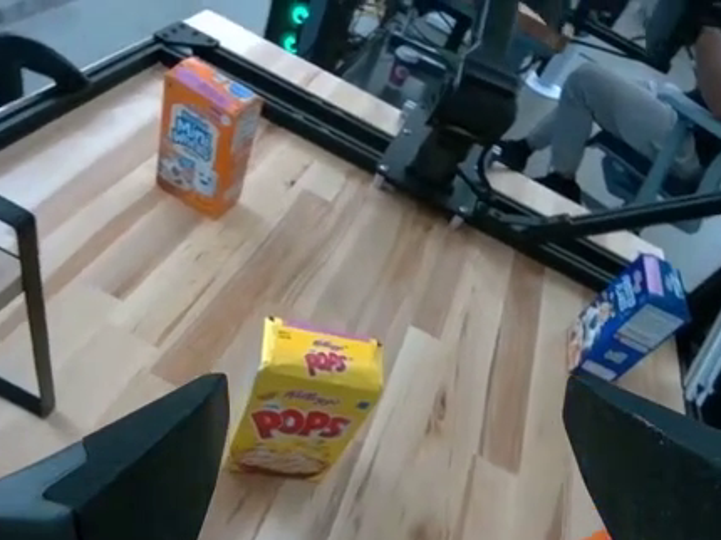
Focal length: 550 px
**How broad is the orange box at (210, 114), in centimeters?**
7.9 cm

